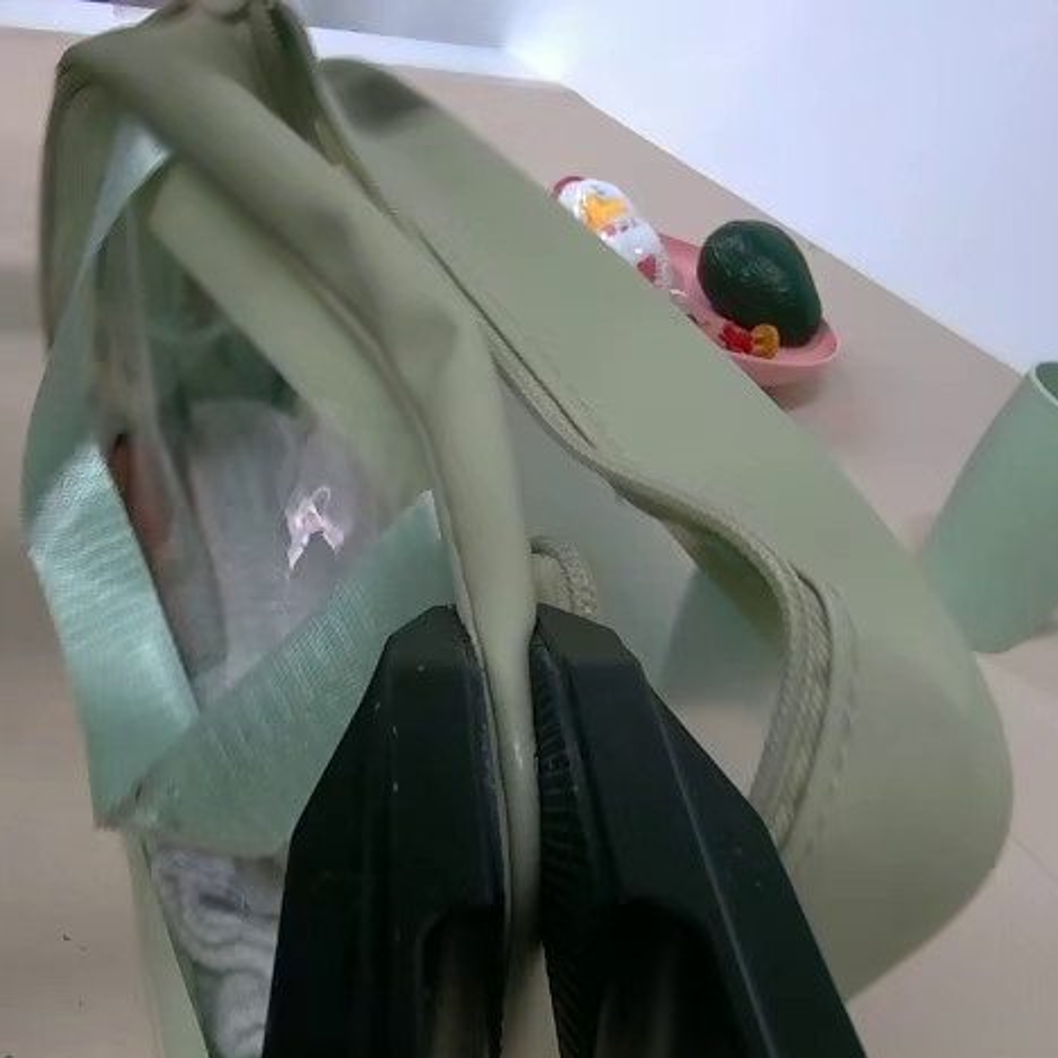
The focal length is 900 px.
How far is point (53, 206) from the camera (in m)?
0.21
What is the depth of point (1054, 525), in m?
0.33
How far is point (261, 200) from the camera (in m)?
0.14
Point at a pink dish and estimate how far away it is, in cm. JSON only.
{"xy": [794, 362], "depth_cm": 51.7}
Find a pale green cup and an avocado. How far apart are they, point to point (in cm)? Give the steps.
Pale green cup: pixel (1041, 514), depth: about 33.0 cm
Avocado: pixel (756, 276), depth: about 53.3 cm
Offset in the image plane: about 15.0 cm
Depth offset = 53.3 - 33.0 = 20.3 cm
Total distance = sqrt(offset in the image plane^2 + depth offset^2) = sqrt(15.0^2 + 20.3^2) = 25.2 cm
